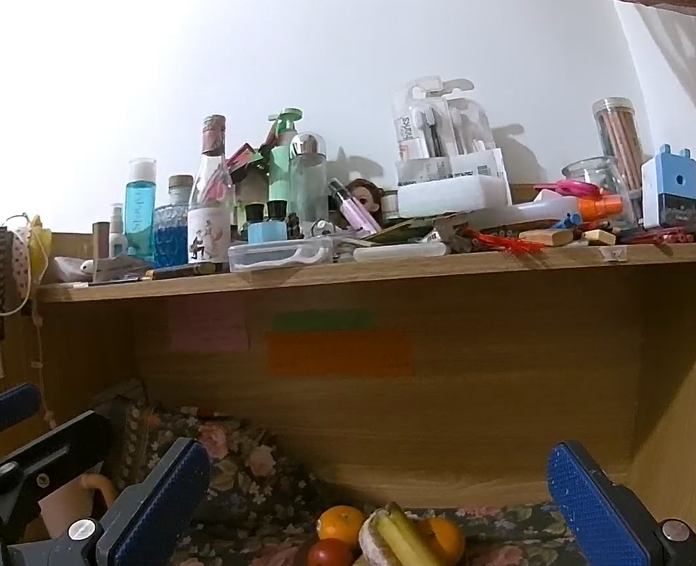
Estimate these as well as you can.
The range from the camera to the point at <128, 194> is 489 millimeters.
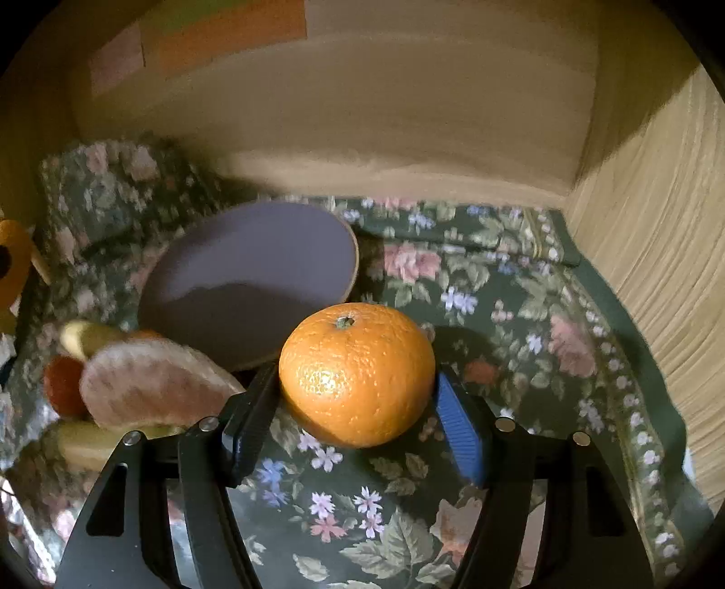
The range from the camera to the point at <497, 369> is 164 millimeters.
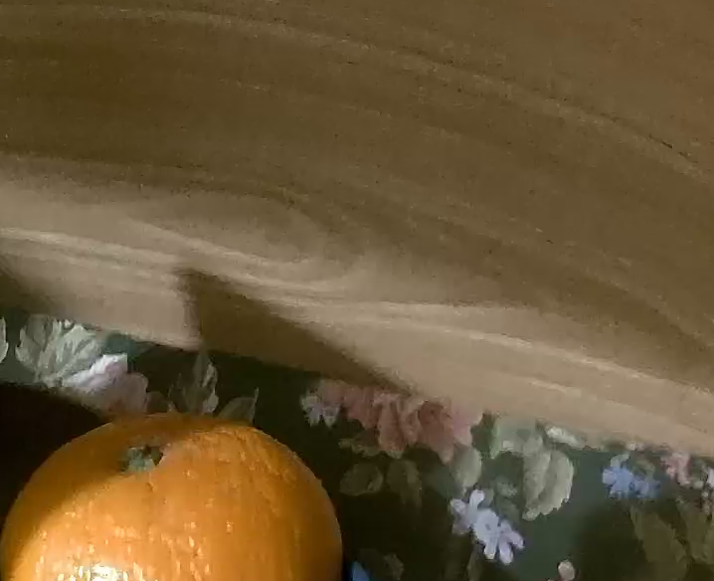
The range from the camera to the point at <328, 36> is 164 millimeters.
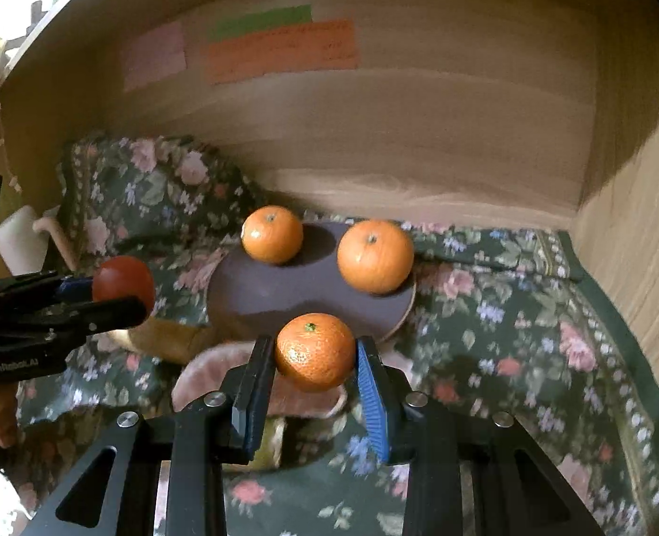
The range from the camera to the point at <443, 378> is 198 millimeters.
